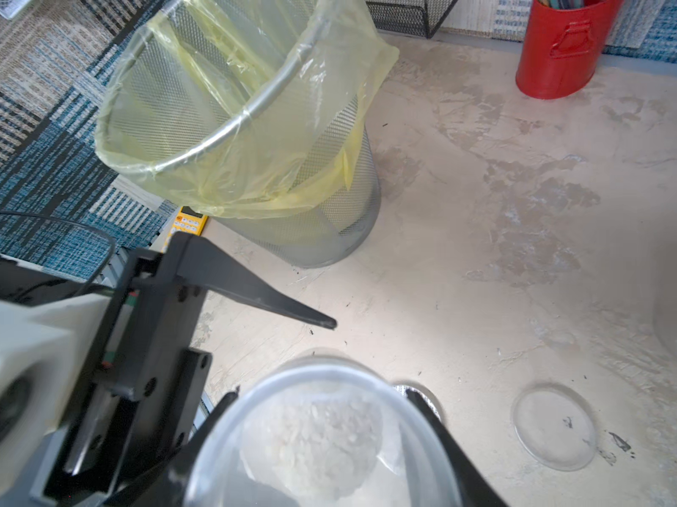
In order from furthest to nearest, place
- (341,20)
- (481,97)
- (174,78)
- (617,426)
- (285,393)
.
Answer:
(481,97) > (174,78) > (617,426) > (341,20) > (285,393)

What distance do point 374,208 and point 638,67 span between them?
38.4cm

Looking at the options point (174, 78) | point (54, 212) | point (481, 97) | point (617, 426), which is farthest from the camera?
point (54, 212)

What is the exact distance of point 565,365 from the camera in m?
0.314

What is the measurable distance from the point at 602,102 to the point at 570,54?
0.265ft

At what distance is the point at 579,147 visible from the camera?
38.8 centimetres

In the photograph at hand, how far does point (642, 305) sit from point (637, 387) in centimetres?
7.6

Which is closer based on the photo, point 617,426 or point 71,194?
point 617,426

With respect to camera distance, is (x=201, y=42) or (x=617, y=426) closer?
(x=617, y=426)

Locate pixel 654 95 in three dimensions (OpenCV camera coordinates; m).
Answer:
(0.393, -0.184, 0.380)

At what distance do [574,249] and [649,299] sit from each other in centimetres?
7.5

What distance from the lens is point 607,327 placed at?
31.4 centimetres

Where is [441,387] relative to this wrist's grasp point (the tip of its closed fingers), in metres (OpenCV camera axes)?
(0.124, 0.096, 0.247)

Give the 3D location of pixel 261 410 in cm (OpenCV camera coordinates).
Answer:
(-2.0, 3.7, 7.2)

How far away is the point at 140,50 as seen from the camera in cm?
31.1

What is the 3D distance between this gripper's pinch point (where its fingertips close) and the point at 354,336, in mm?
308

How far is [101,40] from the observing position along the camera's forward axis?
1.550ft

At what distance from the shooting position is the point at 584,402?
30.0 centimetres

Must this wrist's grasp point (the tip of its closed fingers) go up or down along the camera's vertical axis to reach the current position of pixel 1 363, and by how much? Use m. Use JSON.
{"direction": "up", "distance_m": 0.030}

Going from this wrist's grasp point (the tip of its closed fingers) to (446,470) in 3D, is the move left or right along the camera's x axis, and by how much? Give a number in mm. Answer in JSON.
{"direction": "right", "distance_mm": 30}

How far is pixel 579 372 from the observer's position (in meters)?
0.309

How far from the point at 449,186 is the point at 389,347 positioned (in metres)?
0.233

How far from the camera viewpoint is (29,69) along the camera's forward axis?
1.401ft

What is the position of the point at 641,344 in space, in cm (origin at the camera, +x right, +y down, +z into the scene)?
(29.8, 8.3, 30.2)

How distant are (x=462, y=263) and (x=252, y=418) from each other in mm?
363

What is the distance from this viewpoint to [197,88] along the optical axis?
355 mm
